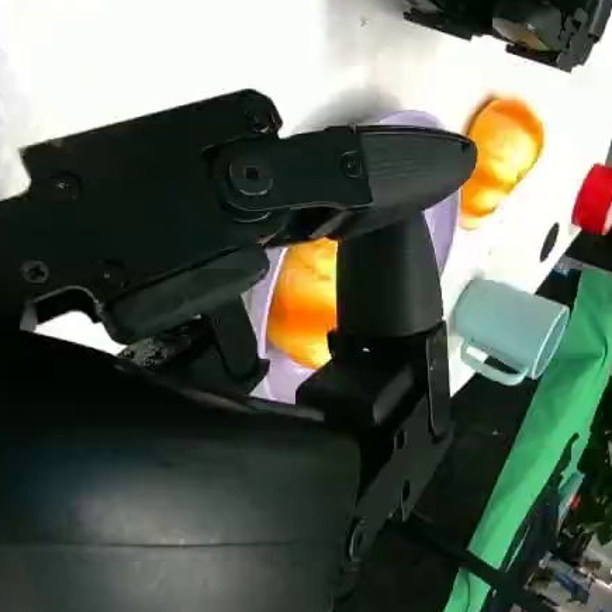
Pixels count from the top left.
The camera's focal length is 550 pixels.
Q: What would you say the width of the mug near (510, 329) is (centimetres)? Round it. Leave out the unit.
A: 11
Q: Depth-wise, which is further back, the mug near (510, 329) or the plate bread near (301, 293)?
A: mug
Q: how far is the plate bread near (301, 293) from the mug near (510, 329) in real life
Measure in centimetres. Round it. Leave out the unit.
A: 30
